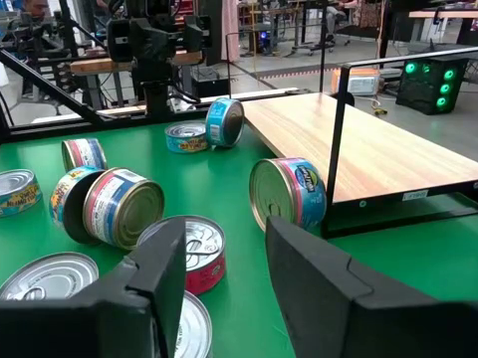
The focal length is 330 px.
Query: Up or down from the gripper's aim in the wrist cam: how far to the red-labelled tin at x=204, y=233? Report lengths in cm.
Result: 11.0 centimetres down
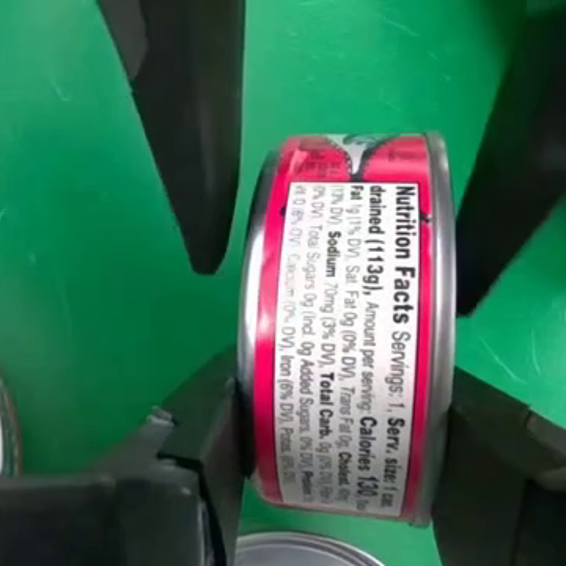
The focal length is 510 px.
Query: Up or down from the gripper's aim in the wrist cam: how far to the tin at x=346, y=291? Report lengths in cm.
Result: 2.4 centimetres up
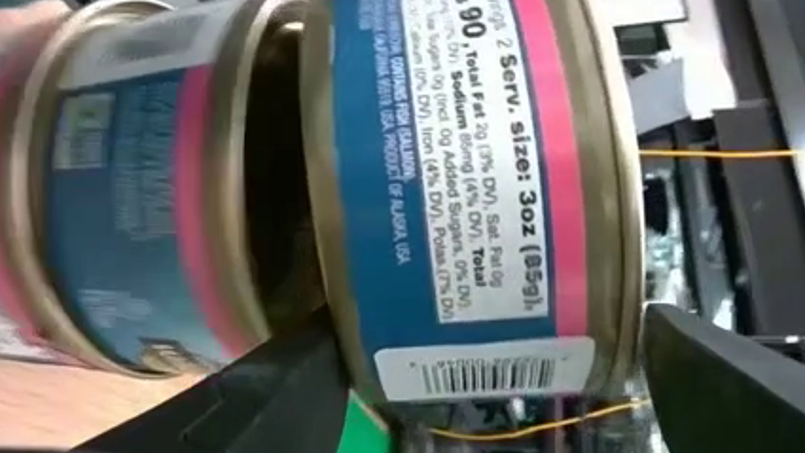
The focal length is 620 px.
Query: Up or down from the gripper's aim in the wrist cam: how far to the canned seafood tin at x=470, y=148? Report lengths in cm.
Result: 3.5 centimetres up
